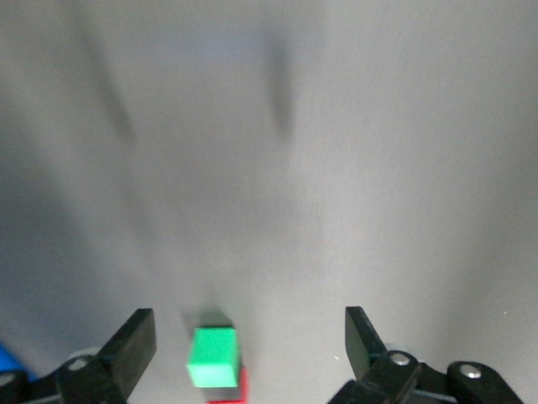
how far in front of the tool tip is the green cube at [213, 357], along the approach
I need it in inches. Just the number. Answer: 3.9
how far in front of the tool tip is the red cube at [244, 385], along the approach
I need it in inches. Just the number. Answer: 6.4
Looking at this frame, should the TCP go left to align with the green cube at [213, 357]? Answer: Yes
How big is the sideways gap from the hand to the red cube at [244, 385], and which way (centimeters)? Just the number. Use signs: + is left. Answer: +1.9
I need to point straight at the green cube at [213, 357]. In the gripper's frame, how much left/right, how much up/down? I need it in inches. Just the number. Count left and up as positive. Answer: +1.5, -2.9
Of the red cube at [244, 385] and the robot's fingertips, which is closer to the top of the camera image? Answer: The robot's fingertips
